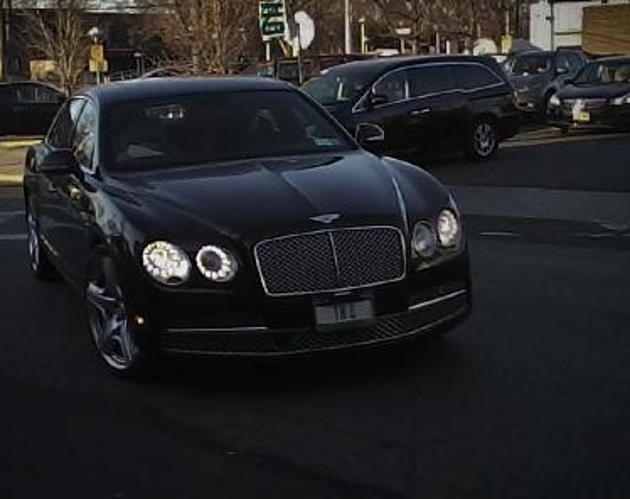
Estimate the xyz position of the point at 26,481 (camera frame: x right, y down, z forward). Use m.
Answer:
(-1.19, 0.95, 3.97)

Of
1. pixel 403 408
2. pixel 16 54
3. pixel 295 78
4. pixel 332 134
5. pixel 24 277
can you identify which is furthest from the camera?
pixel 16 54

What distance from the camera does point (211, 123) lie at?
613cm

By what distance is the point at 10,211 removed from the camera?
12210 millimetres

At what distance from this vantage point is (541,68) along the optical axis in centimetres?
2426

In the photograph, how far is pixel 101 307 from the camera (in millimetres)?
5384

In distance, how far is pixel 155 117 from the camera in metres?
6.18

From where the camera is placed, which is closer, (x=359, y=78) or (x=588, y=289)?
(x=588, y=289)

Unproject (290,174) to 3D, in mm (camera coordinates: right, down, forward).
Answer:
(-136, -416, 5381)

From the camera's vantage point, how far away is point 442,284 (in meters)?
5.15

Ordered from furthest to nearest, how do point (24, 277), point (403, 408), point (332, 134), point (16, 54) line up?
point (16, 54), point (24, 277), point (332, 134), point (403, 408)

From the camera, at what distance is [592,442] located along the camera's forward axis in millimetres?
4269

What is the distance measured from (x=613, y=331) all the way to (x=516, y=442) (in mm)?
2016

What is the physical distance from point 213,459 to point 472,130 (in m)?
12.3

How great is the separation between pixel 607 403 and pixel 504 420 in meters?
0.56

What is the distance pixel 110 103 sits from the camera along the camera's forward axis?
6.34 meters

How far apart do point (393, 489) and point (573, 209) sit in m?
7.76

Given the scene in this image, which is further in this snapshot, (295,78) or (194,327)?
(295,78)

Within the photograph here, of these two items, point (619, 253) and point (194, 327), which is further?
point (619, 253)

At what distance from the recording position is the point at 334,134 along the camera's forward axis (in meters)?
6.36

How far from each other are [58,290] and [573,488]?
4908 millimetres

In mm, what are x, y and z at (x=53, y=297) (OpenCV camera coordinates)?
(-2013, 371, 7383)

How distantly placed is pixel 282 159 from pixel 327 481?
237 centimetres
